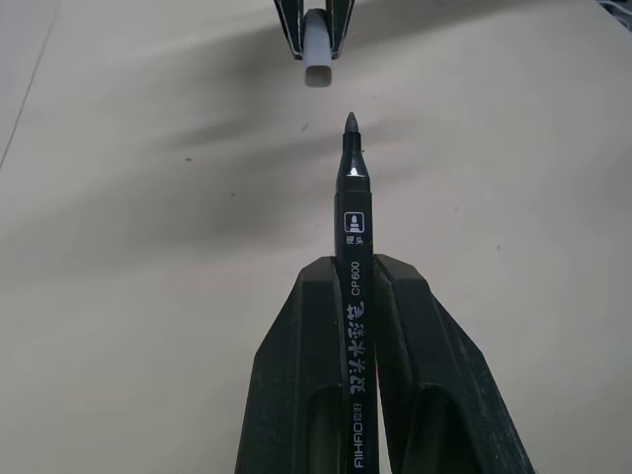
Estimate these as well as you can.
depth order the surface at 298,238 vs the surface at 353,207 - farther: the surface at 298,238
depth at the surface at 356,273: 0.088 m
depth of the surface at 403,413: 0.065 m
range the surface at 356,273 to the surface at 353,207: 0.015 m
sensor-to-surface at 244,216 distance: 0.184 m
